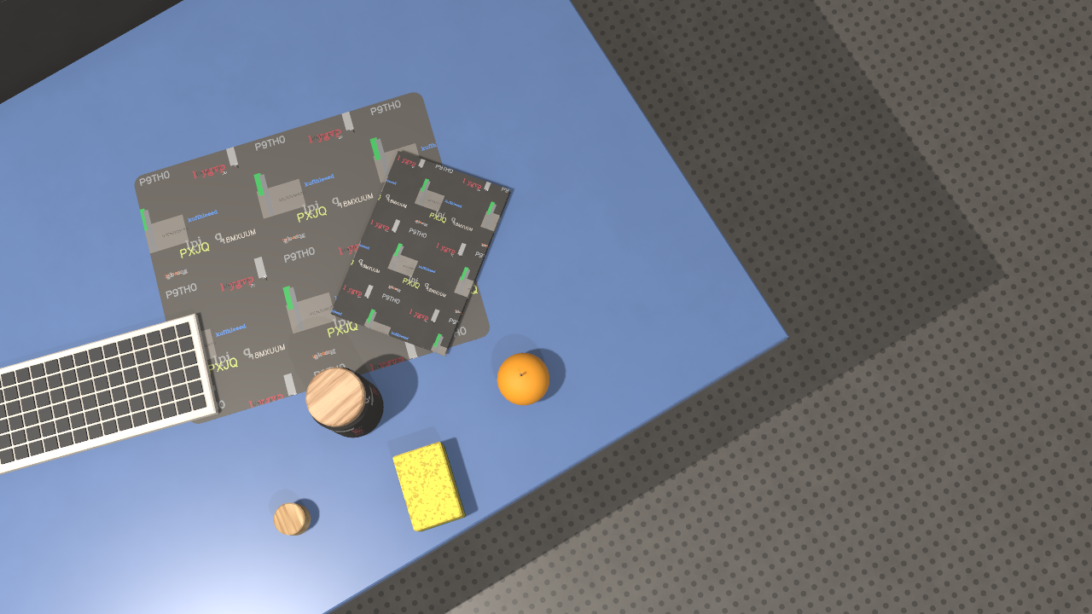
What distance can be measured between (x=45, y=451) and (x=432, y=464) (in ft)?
1.591

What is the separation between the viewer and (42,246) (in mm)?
1622

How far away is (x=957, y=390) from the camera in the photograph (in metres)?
2.306

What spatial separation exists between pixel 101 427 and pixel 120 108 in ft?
1.391

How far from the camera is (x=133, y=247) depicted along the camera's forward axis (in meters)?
1.614

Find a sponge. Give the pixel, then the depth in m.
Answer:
[428,487], 1.489 m

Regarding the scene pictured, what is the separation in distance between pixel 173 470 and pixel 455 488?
356mm

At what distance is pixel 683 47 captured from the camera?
2481mm

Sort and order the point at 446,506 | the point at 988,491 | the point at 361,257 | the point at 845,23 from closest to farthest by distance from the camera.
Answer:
the point at 446,506 < the point at 361,257 < the point at 988,491 < the point at 845,23

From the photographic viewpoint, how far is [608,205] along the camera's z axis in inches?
62.34

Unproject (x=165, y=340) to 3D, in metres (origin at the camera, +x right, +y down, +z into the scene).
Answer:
(-0.476, 0.042, 1.567)

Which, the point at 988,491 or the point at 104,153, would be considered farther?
the point at 988,491

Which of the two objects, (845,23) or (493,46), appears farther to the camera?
(845,23)

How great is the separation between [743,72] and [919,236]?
0.465m

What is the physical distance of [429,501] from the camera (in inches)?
58.48

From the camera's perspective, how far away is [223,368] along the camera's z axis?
5.158ft

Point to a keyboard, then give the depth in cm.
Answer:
(103, 393), 155.8 cm

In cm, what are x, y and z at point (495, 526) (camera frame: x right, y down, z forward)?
(-9.4, 40.5, 231.1)

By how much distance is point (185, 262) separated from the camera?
1605 millimetres
